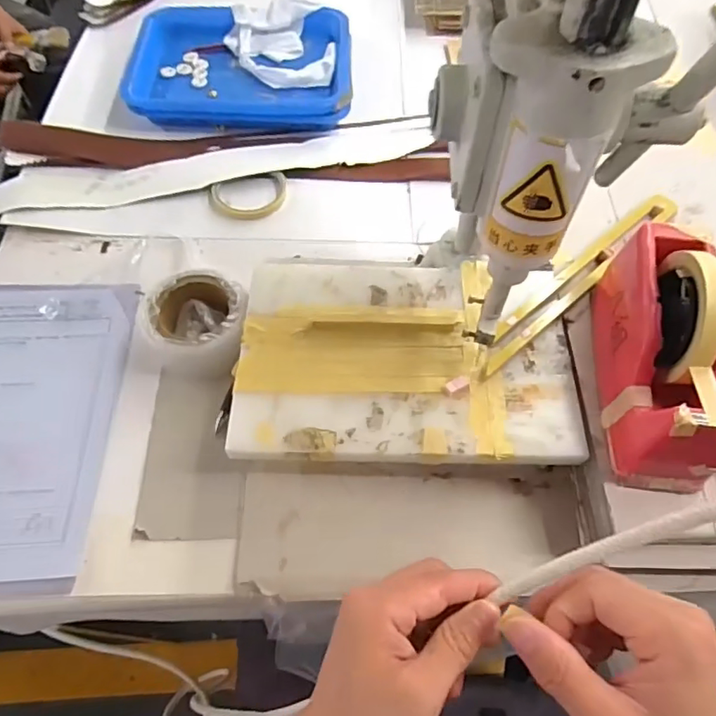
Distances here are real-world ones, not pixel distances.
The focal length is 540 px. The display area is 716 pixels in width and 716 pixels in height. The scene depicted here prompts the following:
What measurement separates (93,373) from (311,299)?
0.226 metres

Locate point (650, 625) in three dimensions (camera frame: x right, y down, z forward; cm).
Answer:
(13.2, 12.1, 23.2)

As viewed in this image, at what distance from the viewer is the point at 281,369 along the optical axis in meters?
0.477

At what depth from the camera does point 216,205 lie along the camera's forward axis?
2.142ft

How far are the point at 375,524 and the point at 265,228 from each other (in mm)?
369

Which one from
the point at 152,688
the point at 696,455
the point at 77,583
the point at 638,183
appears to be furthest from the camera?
the point at 152,688

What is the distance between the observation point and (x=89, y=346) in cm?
55.6

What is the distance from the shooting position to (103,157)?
68.8 cm

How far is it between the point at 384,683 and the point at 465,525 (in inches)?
9.35

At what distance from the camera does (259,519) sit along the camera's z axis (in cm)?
46.7

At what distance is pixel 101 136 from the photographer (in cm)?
70.4

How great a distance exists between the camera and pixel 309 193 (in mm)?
671

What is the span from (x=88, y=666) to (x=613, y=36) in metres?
1.207

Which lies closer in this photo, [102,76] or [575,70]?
[575,70]

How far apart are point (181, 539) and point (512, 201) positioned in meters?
0.371

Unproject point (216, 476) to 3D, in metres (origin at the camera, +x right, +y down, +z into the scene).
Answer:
(-0.126, 0.107, 0.485)

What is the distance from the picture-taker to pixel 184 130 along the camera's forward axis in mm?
717

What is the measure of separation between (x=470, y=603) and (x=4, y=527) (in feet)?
1.295

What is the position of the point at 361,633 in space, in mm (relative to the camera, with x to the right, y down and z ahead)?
(2, 136, 260)

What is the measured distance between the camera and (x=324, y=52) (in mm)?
765

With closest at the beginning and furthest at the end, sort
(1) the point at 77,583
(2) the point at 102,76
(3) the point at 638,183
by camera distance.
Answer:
(1) the point at 77,583 < (3) the point at 638,183 < (2) the point at 102,76

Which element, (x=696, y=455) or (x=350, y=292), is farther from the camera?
(x=350, y=292)

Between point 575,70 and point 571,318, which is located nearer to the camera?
point 575,70
